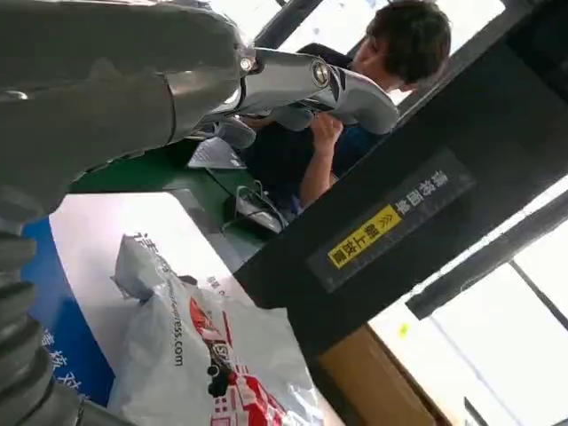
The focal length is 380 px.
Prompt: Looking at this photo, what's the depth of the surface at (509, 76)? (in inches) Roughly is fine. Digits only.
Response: 14

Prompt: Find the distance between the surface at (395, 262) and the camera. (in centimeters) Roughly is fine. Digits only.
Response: 41

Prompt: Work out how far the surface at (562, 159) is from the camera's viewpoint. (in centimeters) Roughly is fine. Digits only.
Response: 34

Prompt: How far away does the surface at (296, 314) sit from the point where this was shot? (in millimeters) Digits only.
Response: 464

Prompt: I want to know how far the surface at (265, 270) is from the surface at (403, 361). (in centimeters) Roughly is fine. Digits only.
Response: 23

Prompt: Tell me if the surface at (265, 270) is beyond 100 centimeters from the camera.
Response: no

